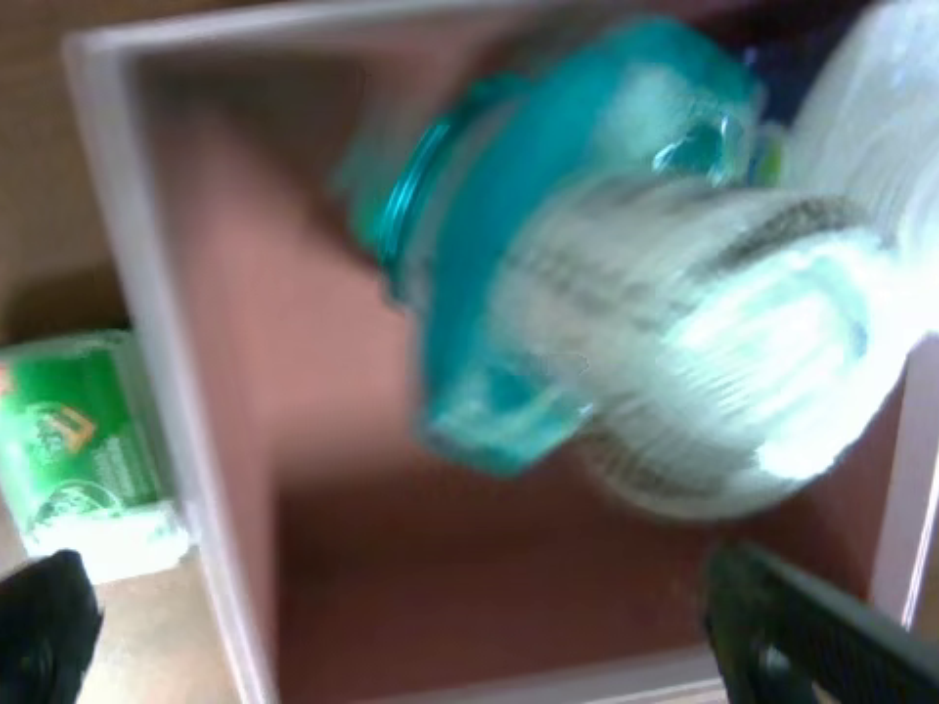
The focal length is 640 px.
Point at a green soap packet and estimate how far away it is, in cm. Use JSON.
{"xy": [55, 392], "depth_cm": 20.6}
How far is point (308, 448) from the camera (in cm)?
24.7
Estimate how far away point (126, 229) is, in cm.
13.3
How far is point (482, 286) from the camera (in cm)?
11.6
